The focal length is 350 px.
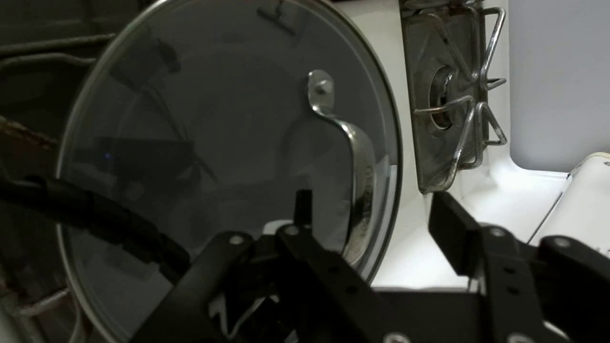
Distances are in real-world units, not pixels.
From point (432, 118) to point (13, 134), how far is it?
1.347ft

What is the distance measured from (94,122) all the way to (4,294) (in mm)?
102

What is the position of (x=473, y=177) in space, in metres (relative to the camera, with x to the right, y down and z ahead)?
(0.262, 0.008, 0.551)

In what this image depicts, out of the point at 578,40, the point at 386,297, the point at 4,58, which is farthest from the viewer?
the point at 578,40

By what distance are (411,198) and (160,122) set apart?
13.21 inches

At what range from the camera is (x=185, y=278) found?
9.6 centimetres

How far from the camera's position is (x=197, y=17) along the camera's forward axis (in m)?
0.159

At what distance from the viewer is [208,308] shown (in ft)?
0.281

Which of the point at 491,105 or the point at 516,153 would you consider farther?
the point at 516,153

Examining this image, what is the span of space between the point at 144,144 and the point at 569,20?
2.011ft

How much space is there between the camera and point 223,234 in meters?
0.117

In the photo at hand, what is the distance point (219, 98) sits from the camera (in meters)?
0.179

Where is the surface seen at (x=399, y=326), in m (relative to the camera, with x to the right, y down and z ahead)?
(0.019, 0.032, 0.072)

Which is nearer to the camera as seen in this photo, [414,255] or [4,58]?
[4,58]

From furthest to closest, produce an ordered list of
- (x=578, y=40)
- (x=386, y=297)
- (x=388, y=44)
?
(x=578, y=40), (x=388, y=44), (x=386, y=297)

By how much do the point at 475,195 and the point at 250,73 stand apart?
47.9 centimetres

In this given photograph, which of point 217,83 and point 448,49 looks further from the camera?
point 448,49

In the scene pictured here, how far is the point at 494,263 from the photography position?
0.097 metres

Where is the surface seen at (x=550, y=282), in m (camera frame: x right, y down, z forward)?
(0.079, 0.036, 0.114)

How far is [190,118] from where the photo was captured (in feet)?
0.576

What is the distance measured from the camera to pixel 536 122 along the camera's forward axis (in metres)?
0.584

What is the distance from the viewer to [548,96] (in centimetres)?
56.1

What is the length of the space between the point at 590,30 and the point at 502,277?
1.929 ft
